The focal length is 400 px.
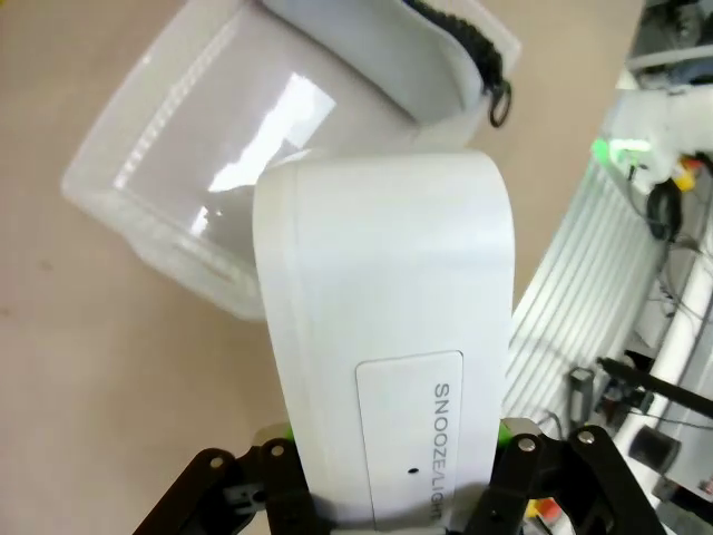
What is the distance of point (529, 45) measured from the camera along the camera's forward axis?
1.235 feet

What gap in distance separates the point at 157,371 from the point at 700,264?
103.6 cm

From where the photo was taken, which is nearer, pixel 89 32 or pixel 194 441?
pixel 89 32

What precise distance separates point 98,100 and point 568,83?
49.6 cm

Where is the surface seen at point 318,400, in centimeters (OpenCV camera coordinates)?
(-0.9, 2.2, 7.7)

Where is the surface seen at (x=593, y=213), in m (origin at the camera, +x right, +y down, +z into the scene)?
(0.423, -0.135, 0.653)

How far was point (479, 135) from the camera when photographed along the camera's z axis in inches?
14.64

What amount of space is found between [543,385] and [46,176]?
0.78 meters

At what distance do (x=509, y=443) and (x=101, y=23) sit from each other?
0.38 m

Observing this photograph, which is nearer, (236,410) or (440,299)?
(440,299)

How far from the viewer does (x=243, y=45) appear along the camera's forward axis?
27.6cm

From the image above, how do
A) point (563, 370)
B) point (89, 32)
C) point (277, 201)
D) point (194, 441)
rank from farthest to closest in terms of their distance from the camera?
point (563, 370) > point (194, 441) > point (89, 32) > point (277, 201)

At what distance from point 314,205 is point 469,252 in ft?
0.09

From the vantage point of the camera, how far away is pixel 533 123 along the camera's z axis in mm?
395

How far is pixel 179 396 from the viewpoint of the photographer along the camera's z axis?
310mm

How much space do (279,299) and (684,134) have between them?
28.11 inches

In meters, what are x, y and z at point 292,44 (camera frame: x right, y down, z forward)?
(-0.059, -0.201, 0.289)

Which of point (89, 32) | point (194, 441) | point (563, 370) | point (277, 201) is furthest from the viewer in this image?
point (563, 370)

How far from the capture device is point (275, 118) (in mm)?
298

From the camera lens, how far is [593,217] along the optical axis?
25.79 inches

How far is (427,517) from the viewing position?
3.74 inches

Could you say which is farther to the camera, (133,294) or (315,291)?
(133,294)

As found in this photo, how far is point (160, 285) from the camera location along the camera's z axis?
11.42 inches
